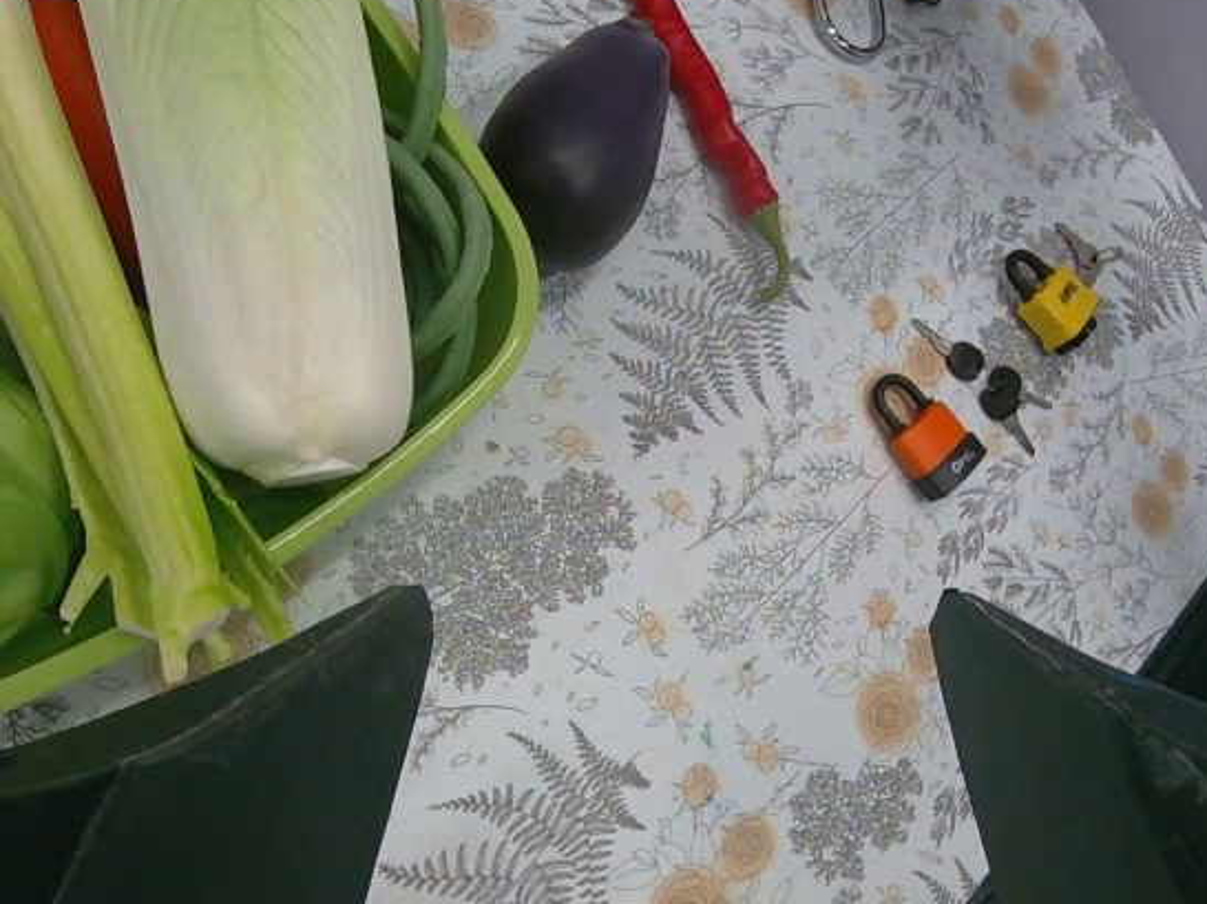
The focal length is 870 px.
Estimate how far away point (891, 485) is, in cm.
48.9
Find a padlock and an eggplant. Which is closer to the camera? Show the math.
Padlock: at (936, 452), depth: about 48.0 cm
Eggplant: at (571, 142), depth: about 36.2 cm
Depths: 36.2 < 48.0
Answer: eggplant
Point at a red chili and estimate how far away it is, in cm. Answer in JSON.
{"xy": [699, 89], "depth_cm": 46.3}
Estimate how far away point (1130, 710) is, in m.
0.092
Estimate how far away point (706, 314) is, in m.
0.457
